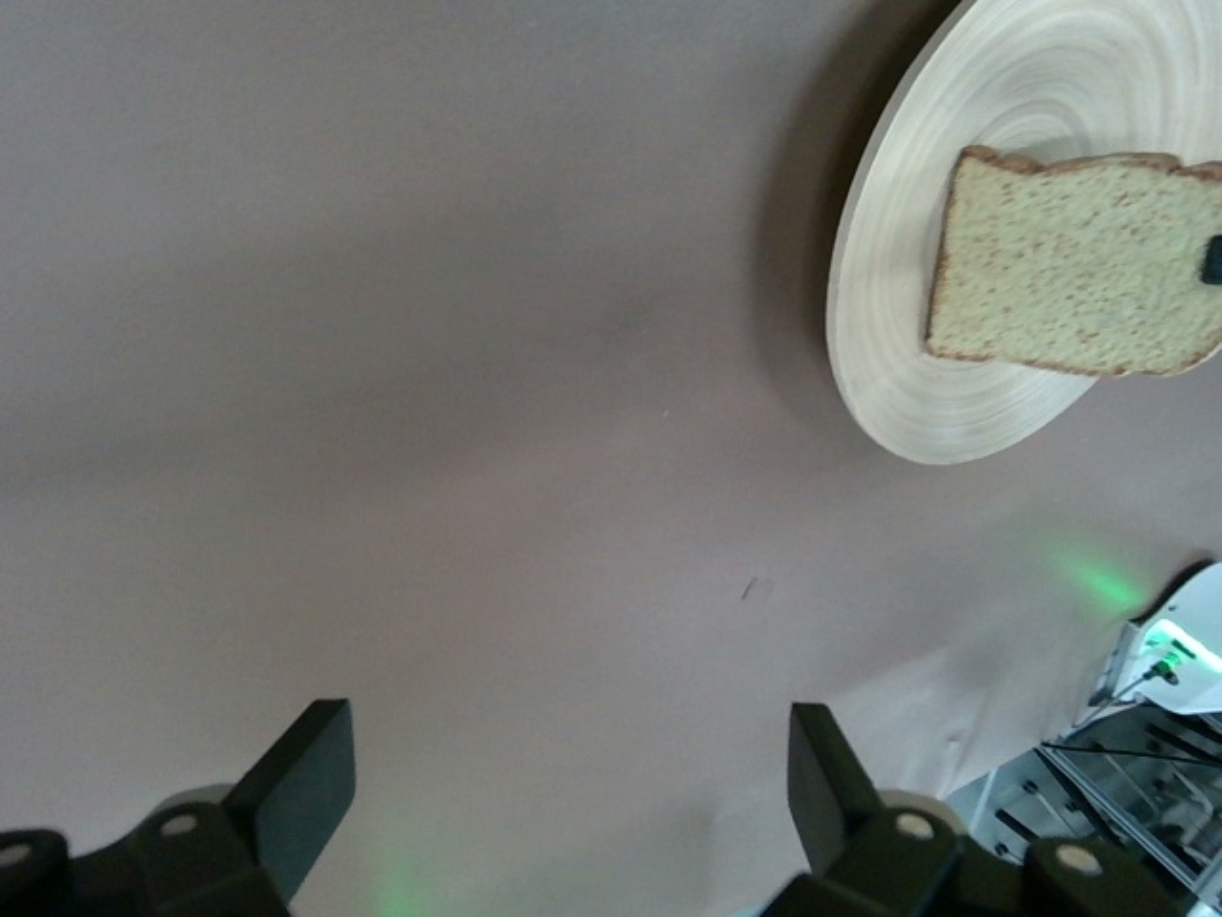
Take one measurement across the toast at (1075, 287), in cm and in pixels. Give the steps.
Actual size ≈ 12.6 cm
Opposite edges: (1072, 374), (1081, 160)
Size in pixels = sqrt((1081 - 1072)^2 + (374 - 160)^2) = 214 px
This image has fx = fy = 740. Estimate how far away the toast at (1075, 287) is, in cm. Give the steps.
Depth = focal length * actual size / size in pixels = 740 * 12.6 / 214 = 43.6 cm
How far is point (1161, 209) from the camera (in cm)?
39.4
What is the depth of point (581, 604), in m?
0.47
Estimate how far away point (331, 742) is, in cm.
14.0
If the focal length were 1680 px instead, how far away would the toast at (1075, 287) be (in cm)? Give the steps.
Depth = focal length * actual size / size in pixels = 1680 * 12.6 / 214 = 98.9 cm
